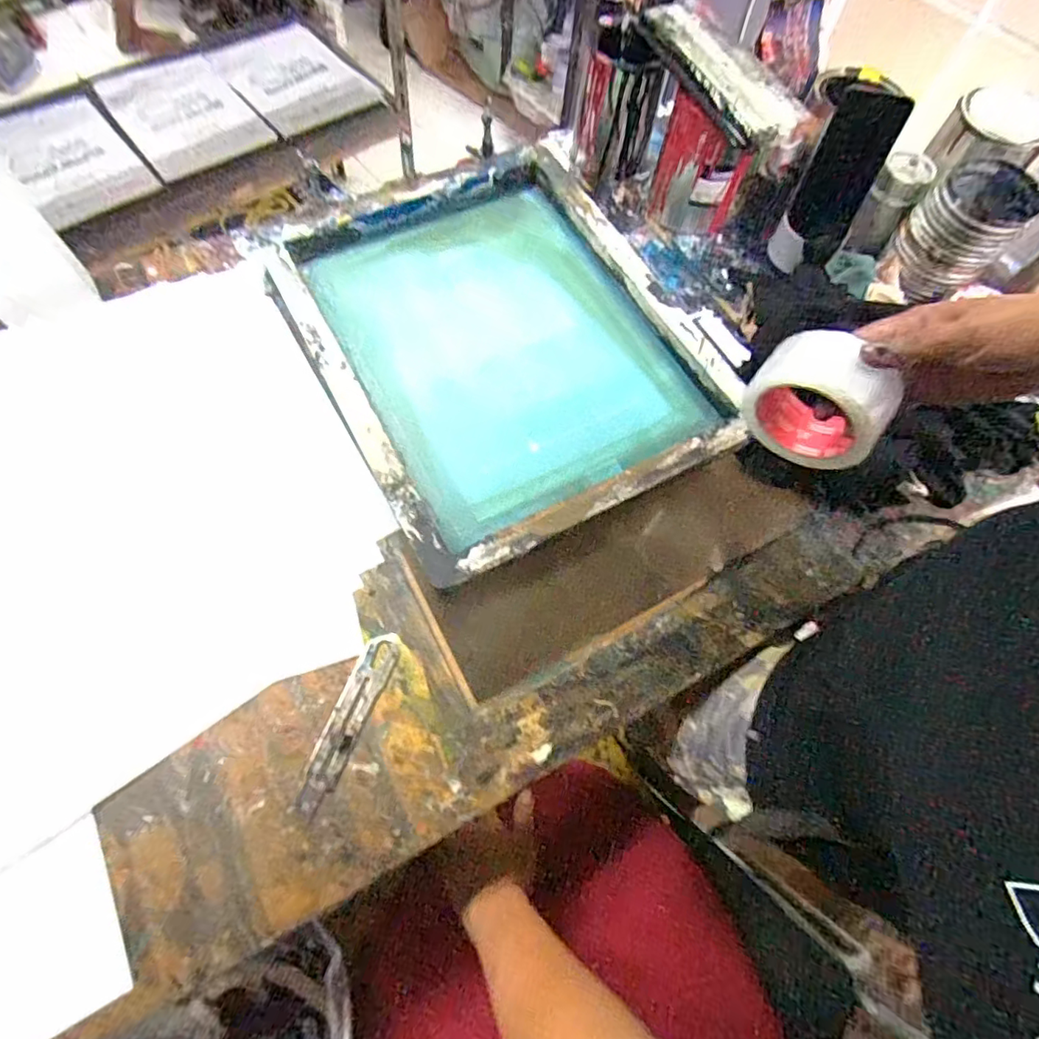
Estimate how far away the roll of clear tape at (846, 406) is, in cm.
43.5
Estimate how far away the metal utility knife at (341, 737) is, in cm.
48.1
